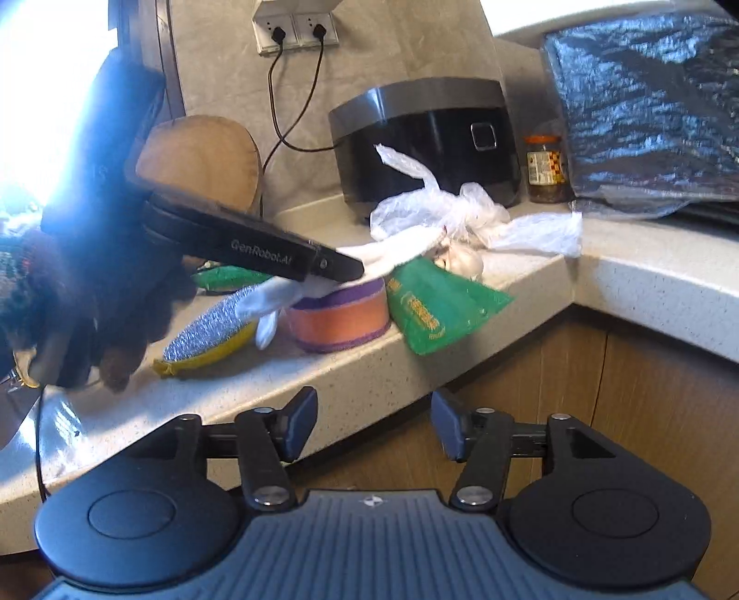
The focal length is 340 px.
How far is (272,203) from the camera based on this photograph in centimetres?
71.0

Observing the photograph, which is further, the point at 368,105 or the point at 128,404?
the point at 368,105

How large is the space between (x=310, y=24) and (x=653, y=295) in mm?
852

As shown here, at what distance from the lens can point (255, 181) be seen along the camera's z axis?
1.809ft

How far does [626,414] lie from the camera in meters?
0.286

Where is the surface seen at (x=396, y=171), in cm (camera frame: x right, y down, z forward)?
(3.2, -20.5, 46.8)

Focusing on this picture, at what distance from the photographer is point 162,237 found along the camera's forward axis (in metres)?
0.117

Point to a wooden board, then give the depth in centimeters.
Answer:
(198,161), 53.1 centimeters

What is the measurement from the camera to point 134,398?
0.689 ft

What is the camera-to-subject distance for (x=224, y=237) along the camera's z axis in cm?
12.9

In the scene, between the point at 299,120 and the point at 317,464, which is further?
the point at 299,120

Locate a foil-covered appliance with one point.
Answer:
(646, 105)

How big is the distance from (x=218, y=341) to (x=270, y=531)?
7.66 inches

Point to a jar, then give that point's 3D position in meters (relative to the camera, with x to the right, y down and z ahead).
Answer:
(545, 168), at (0.281, -0.238, 0.478)

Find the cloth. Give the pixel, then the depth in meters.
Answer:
[397, 246], 0.248 meters

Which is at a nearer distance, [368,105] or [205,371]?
[205,371]

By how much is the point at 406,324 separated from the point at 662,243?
0.938ft

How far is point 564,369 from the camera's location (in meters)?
0.338

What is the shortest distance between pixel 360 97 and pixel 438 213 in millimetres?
270

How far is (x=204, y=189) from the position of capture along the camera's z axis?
536 millimetres

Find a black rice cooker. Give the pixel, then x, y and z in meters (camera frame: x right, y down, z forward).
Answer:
[425, 138], at (0.071, -0.243, 0.431)

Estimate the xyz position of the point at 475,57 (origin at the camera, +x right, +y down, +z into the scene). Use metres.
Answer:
(0.213, -0.538, 0.551)
